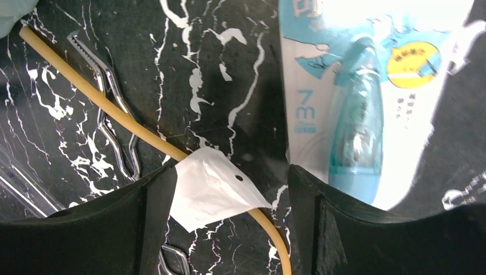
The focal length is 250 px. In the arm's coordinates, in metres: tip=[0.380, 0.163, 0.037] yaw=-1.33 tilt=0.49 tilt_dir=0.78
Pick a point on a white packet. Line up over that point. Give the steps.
White packet: at (208, 192)
Where the gripper would land: (240, 152)
Error right in the image ~ -0.020 m
Error up in the image ~ -0.030 m
Image right, in the arm's axes = (cos(yaw), sin(yaw)) = (cos(-1.33), sin(-1.33)) = (0.238, -0.971)
Image up, in the arm's axes = (-sin(yaw), cos(yaw)) = (0.971, 0.238)
Move = error right * image right + error up * image up = -0.020 * (0.238, -0.971) + (-0.030) * (0.971, 0.238) = (-0.034, 0.012) m
New position = tip + move = (0.380, 0.163) + (-0.034, 0.012) = (0.346, 0.175) m
Distance to move = sqrt((-0.034)**2 + 0.012**2) = 0.036 m
Already lined up (within 0.02 m)? 0.036 >= 0.02, so no
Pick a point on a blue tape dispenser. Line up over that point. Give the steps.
Blue tape dispenser: at (355, 97)
Where the gripper would land: (240, 152)
Error right in the image ~ 0.064 m
Error up in the image ~ 0.045 m
Image right, in the arm's axes = (cos(yaw), sin(yaw)) = (cos(-1.33), sin(-1.33)) = (0.238, -0.971)
Image up, in the arm's axes = (-sin(yaw), cos(yaw)) = (0.971, 0.238)
Move = error right * image right + error up * image up = 0.064 * (0.238, -0.971) + 0.045 * (0.971, 0.238) = (0.059, -0.051) m
New position = tip + move = (0.380, 0.163) + (0.059, -0.051) = (0.439, 0.112) m
Distance to move = sqrt(0.059**2 + (-0.051)**2) = 0.078 m
Already lined up (within 0.02 m)? 0.078 >= 0.02, so no
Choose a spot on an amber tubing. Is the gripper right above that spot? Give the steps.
Amber tubing: at (114, 109)
Where the gripper would land: (240, 152)
Error right in the image ~ -0.082 m
Error up in the image ~ 0.027 m
Image right, in the arm's axes = (cos(yaw), sin(yaw)) = (cos(-1.33), sin(-1.33)) = (0.238, -0.971)
Image up, in the arm's axes = (-sin(yaw), cos(yaw)) = (0.971, 0.238)
Move = error right * image right + error up * image up = -0.082 * (0.238, -0.971) + 0.027 * (0.971, 0.238) = (0.007, 0.086) m
New position = tip + move = (0.380, 0.163) + (0.007, 0.086) = (0.387, 0.249) m
Distance to move = sqrt(0.007**2 + 0.086**2) = 0.086 m
Lined up (within 0.02 m)? 0.086 >= 0.02, so no
